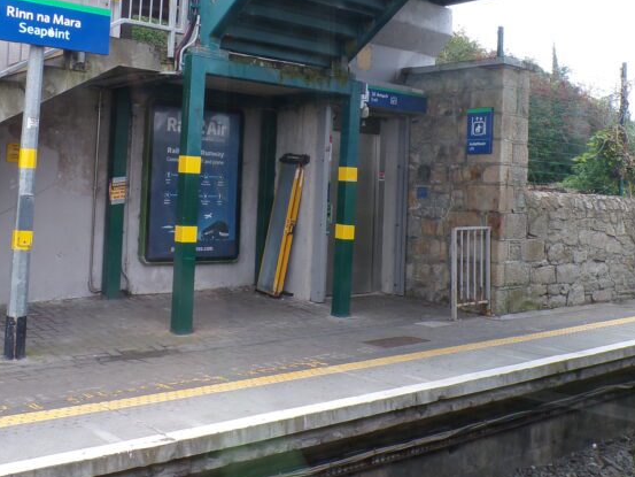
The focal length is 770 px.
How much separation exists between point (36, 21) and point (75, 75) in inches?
39.1

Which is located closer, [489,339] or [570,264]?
[489,339]

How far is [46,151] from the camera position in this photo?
8844 millimetres

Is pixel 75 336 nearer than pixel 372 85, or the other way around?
pixel 75 336

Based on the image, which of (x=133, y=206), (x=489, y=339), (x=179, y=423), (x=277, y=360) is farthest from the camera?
(x=133, y=206)

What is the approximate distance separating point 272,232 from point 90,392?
15.5 ft

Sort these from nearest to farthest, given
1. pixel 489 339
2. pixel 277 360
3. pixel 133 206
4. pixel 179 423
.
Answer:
pixel 179 423, pixel 277 360, pixel 489 339, pixel 133 206

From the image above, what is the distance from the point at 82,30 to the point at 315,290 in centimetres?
449

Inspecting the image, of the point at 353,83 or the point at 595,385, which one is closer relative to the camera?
the point at 595,385

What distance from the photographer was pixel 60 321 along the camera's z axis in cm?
817

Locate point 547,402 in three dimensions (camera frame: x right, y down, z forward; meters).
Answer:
(2.07, 1.47, 6.96)

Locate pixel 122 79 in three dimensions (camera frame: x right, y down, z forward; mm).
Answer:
(-2171, -1782, 8691)

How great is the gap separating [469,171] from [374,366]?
415cm

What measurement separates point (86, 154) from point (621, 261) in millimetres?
7898

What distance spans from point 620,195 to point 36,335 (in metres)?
9.01

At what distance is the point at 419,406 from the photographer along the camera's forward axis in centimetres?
585

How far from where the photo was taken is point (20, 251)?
662 centimetres

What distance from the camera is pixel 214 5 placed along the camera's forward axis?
7.99 metres

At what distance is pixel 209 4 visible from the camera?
8.05 metres

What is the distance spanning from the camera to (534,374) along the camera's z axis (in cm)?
673

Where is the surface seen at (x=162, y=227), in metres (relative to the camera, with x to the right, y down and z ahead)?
(-1.87, -0.16, 9.60)

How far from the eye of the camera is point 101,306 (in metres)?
8.99

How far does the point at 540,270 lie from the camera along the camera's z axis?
10.3m
